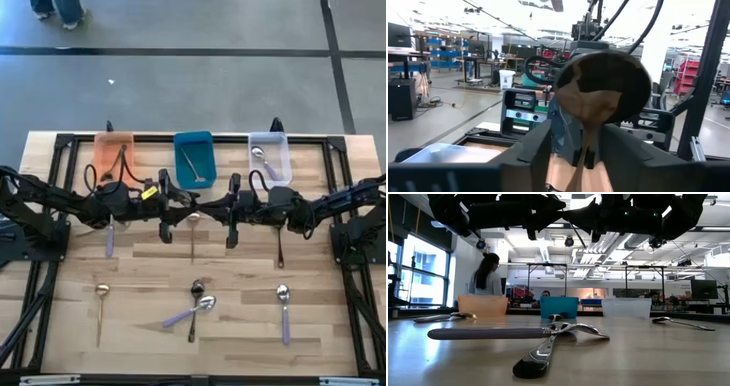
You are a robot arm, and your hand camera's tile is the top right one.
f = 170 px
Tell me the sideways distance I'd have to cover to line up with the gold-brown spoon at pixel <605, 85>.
right 13 millimetres
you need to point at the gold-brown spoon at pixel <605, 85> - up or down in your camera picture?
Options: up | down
up
